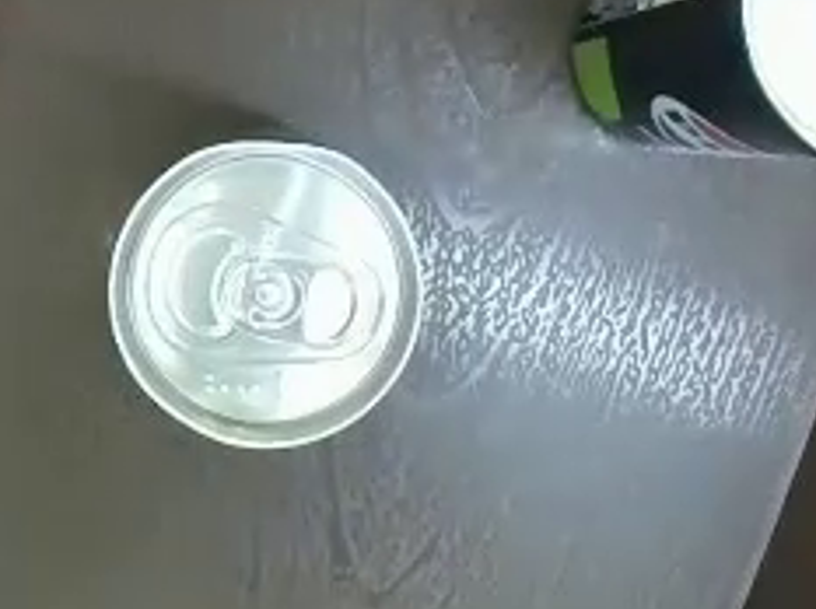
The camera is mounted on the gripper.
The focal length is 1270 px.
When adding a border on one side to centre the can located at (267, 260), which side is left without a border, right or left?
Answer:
right
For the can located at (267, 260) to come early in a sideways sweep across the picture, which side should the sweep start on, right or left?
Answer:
left
